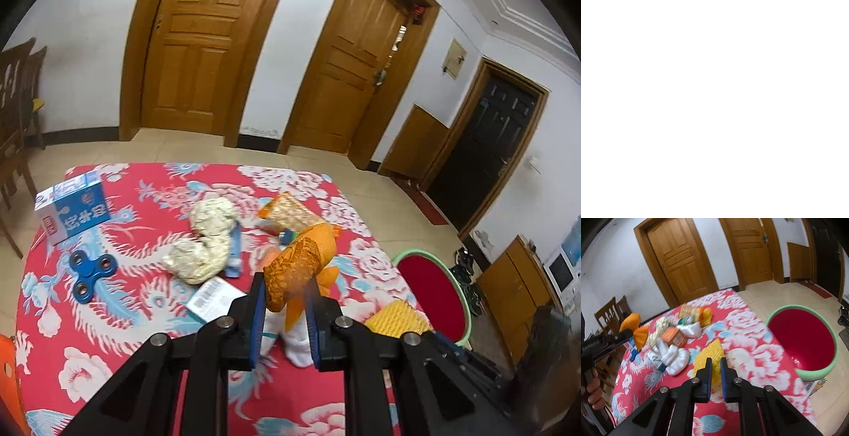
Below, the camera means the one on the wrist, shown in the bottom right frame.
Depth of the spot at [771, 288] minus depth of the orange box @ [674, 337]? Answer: 1284 mm
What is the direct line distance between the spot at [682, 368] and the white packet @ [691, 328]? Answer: 100 mm
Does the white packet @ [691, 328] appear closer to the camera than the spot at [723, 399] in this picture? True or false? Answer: false
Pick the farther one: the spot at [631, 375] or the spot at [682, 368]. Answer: the spot at [631, 375]
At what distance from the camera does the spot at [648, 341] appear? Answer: 270 mm
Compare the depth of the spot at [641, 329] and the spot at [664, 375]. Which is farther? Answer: the spot at [664, 375]
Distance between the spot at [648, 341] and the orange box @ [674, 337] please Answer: 121 mm
